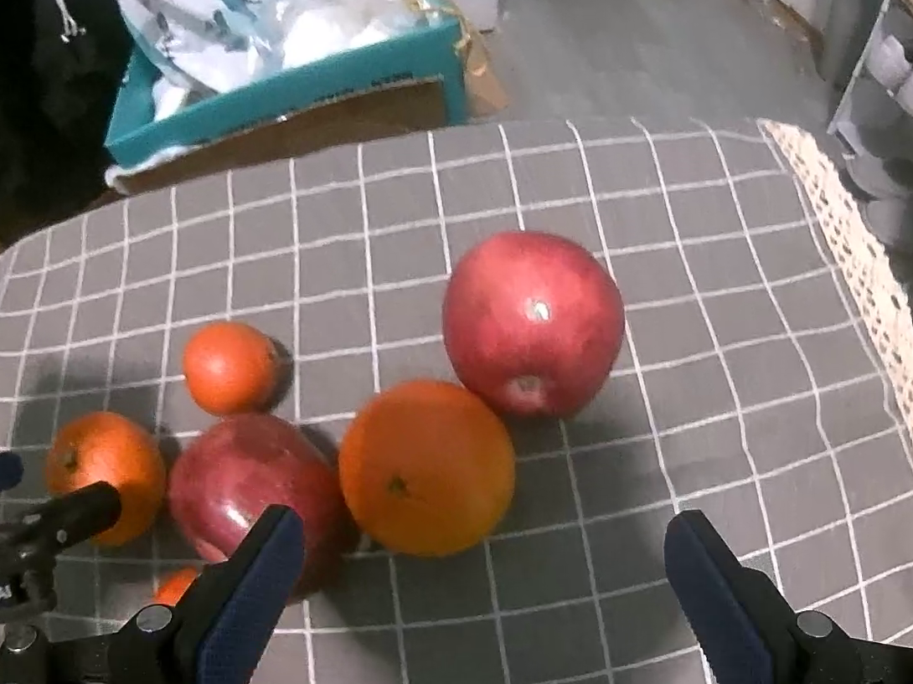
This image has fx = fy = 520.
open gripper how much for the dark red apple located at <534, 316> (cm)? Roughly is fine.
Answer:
7
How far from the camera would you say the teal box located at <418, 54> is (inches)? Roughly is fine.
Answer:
15
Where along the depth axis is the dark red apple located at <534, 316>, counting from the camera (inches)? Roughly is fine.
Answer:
7
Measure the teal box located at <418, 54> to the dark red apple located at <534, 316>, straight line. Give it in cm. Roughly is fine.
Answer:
35
